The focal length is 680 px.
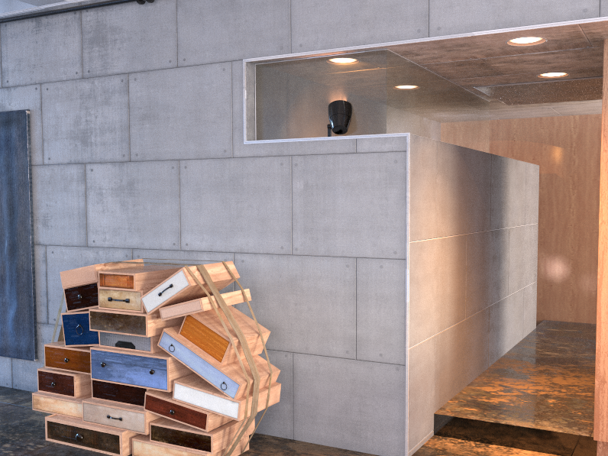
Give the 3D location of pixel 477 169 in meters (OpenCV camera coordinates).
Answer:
(1.47, -0.49, 5.69)

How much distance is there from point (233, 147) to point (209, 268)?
1012 millimetres

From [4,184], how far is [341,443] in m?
3.83

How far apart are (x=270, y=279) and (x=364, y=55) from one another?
1694mm

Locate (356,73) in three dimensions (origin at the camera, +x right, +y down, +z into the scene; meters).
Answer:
(0.35, -1.04, 4.60)

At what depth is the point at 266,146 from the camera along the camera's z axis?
485 centimetres

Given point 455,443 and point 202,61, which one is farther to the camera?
point 202,61

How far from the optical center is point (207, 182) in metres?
5.13

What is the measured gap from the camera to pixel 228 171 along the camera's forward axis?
5023 millimetres

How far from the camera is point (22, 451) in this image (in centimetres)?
470

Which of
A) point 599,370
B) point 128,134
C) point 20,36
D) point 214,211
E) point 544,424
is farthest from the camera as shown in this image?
point 20,36

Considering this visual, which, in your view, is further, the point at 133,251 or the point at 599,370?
the point at 133,251

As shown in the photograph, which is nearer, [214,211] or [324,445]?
[324,445]

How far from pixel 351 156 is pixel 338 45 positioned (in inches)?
29.2

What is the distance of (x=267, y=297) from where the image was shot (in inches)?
193

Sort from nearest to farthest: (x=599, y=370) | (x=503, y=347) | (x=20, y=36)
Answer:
(x=599, y=370), (x=20, y=36), (x=503, y=347)

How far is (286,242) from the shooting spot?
15.7 feet

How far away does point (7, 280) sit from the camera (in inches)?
246

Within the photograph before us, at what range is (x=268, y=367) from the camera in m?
4.50

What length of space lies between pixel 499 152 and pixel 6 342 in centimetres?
624

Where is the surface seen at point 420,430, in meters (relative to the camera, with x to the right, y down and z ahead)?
(0.81, 1.40, 4.61)

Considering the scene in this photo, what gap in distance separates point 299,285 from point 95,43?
8.78 feet

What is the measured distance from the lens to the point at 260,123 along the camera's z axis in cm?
500
